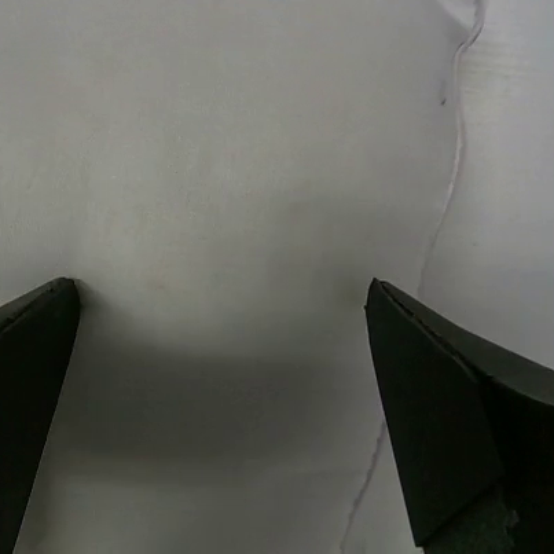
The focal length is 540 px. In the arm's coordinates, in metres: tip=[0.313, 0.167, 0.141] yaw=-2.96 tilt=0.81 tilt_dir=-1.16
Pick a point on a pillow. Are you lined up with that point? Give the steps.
Pillow: pixel (222, 154)
Going straight down, the gripper lands at: (226, 289)
Error right in the image ≈ -0.004 m
Error up in the image ≈ 0.038 m
Image right, in the arm's axes = (cos(yaw), sin(yaw)) = (cos(-2.96), sin(-2.96)) = (-0.984, -0.181)
Image up, in the arm's axes = (-sin(yaw), cos(yaw)) = (0.181, -0.984)
Move = error right × image right + error up × image up = -0.004 × (-0.984, -0.181) + 0.038 × (0.181, -0.984) = (0.011, -0.037) m
Goal = tip + move = (0.313, 0.167) + (0.011, -0.037) = (0.324, 0.130) m
Length of the move = √(0.011² + (-0.037)²) = 0.039 m
Lined up (within 0.02 m)? 0.039 ≥ 0.02, so no
